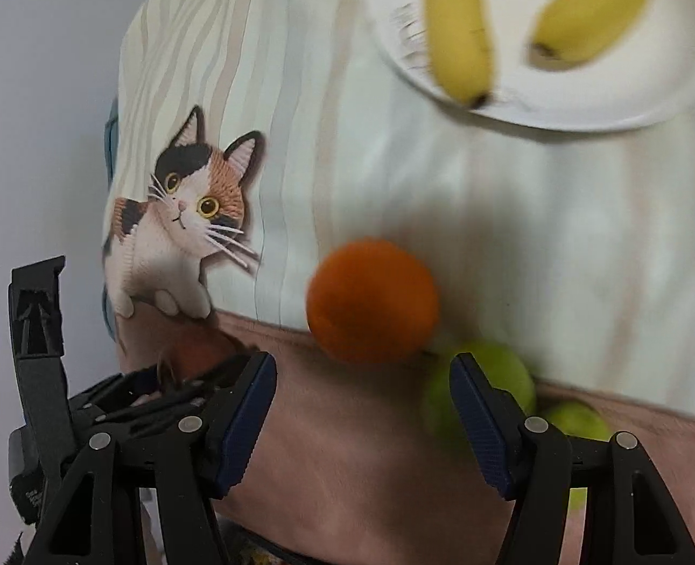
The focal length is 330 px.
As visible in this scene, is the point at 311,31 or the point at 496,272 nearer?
the point at 496,272

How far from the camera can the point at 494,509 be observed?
13.3cm

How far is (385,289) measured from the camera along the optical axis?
14.0cm

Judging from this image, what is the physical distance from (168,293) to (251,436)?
15.9 centimetres

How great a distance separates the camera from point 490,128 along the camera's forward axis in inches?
5.50

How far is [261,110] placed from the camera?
7.38 inches

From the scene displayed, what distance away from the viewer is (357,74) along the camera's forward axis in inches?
6.47

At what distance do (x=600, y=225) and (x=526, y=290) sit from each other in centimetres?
4.7

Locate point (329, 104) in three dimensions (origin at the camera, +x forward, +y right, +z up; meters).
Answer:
(0.171, -0.011, 0.101)

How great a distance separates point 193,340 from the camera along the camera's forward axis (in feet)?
0.676

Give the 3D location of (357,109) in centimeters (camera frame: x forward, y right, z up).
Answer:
(16.6, 0.5, 9.5)

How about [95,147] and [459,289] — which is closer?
[459,289]

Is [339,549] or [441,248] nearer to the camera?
[441,248]

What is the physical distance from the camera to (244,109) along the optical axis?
0.192 m

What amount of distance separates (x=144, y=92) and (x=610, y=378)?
441mm

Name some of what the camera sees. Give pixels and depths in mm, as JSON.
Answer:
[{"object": "cloth", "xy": [525, 203], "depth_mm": 133}, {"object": "plate", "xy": [605, 84], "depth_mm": 102}, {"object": "apple", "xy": [197, 350], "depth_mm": 202}, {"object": "orange", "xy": [372, 302], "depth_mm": 140}]

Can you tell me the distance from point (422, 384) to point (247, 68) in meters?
0.228

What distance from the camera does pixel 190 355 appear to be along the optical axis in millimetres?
203
